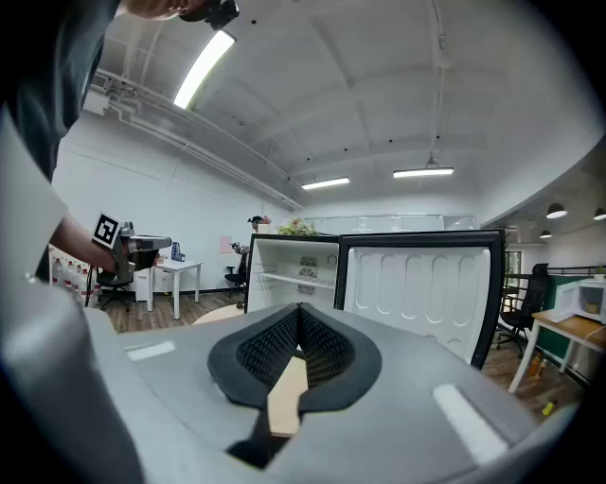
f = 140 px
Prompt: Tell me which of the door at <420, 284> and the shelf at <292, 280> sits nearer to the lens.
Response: the door

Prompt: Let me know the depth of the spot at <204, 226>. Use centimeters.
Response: around 277.6 centimeters

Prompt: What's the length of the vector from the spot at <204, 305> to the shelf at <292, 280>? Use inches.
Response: around 99.3 inches

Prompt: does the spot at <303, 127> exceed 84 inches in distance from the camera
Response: yes

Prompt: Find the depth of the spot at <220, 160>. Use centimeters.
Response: around 255.4 centimeters

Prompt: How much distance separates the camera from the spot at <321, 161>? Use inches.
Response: around 151.5 inches

